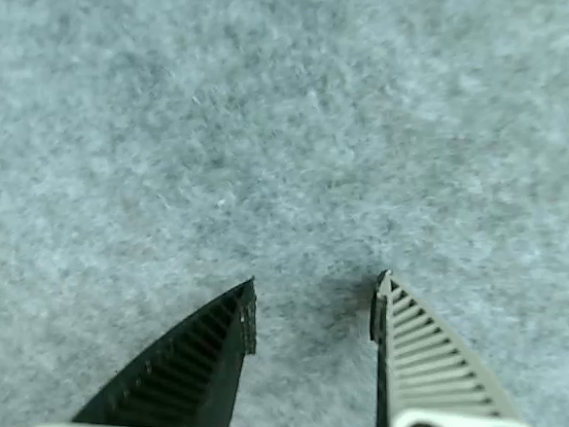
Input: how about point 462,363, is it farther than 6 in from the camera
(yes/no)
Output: No
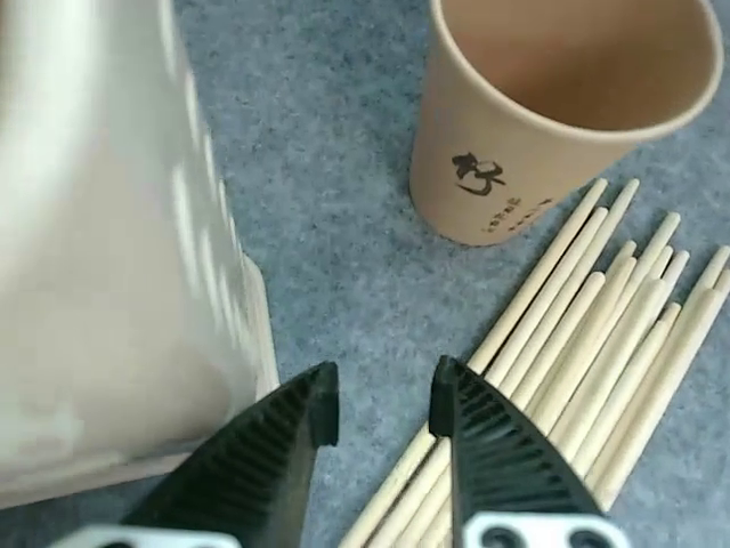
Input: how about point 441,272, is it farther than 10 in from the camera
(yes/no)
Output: No
